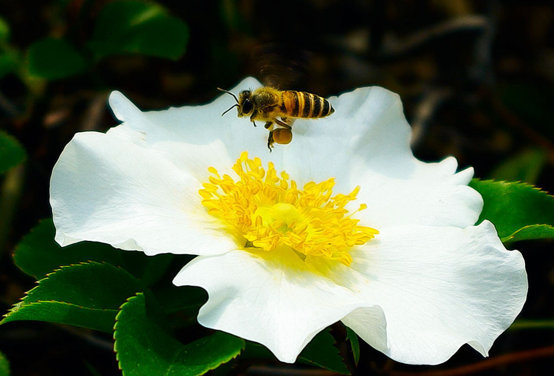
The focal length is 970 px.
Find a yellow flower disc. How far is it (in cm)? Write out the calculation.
Location: (285, 212)
Edge pixels: (203, 184), (371, 238)
Apparent size = sqrt((371 - 203)**2 + (238 - 184)**2) = 176 px
Actual size ~ 2.3 cm
Depth = focal length * actual size / apparent size = 970 * 2.3 / 176 = 12.7 cm
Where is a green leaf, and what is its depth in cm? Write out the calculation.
Location: (56, 256)
Edge pixels: (15, 248), (167, 266)
Apparent size = sqrt((167 - 15)**2 + (266 - 248)**2) = 153 px
Actual size ~ 2.0 cm
Depth = focal length * actual size / apparent size = 970 * 2.0 / 153 = 12.7 cm
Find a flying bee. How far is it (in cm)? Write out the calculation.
Location: (279, 108)
Edge pixels: (223, 112), (334, 111)
Apparent size = sqrt((334 - 223)**2 + (112 - 111)**2) = 111 px
Actual size ~ 1.5 cm
Depth = focal length * actual size / apparent size = 970 * 1.5 / 111 = 13.1 cm
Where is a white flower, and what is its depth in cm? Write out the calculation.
Location: (299, 231)
Edge pixels: (60, 158), (524, 286)
Apparent size = sqrt((524 - 60)**2 + (286 - 158)**2) = 481 px
Actual size ~ 6.0 cm
Depth = focal length * actual size / apparent size = 970 * 6.0 / 481 = 12.1 cm
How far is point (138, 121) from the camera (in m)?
0.13
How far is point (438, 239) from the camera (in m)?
0.12
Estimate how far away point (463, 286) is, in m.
0.12
